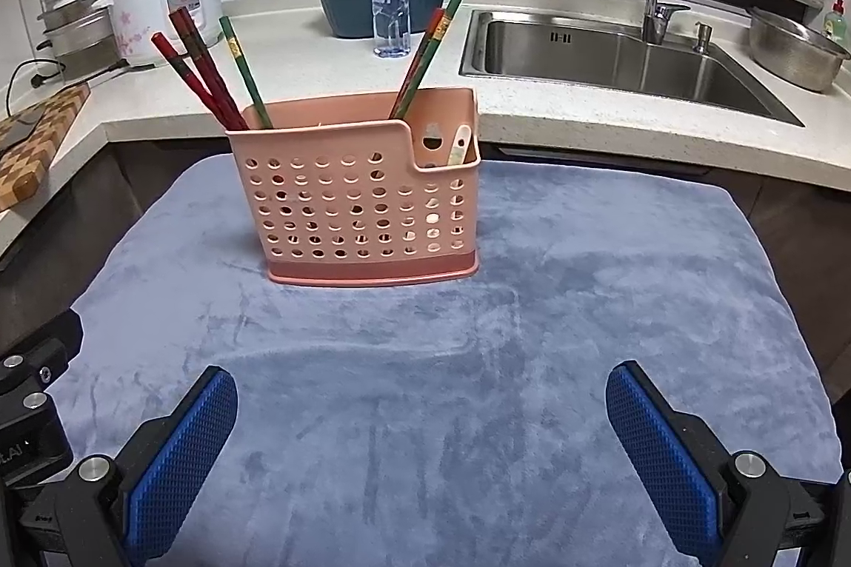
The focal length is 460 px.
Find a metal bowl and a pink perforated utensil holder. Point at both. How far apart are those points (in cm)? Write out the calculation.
Metal bowl: pixel (792, 51), depth ≈ 65.7 cm
Pink perforated utensil holder: pixel (355, 198), depth ≈ 33.5 cm
Gap in the image plane ≈ 89.1 cm
Depth gap = 65.7 − 33.5 = 32.2 cm
Straight-line distance = √(gap in the image plane² + depth gap²) = √(89.1² + 32.2²) = 94.7 cm
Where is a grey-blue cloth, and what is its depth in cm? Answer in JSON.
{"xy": [421, 515], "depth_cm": 23.7}
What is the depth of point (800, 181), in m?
0.487
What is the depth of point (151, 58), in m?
0.743
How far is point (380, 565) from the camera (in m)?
0.214
